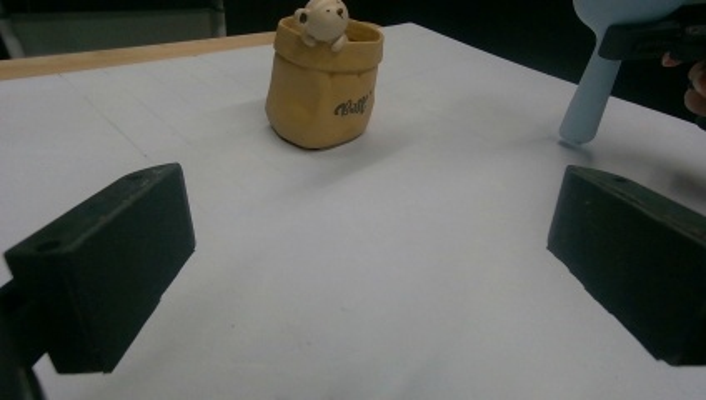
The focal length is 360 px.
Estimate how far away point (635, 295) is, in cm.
6.7
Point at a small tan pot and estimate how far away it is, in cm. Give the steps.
Pixel: (322, 84)
Endpoints: (315, 147), (329, 43)
Apparent size = sqrt((329 - 315)^2 + (147 - 43)^2) = 105 px
Physical size: about 7.1 cm
Distance = focal length * physical size / apparent size = 360 * 7.1 / 105 = 24.3 cm
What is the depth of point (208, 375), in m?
0.14
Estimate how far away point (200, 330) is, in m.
0.15
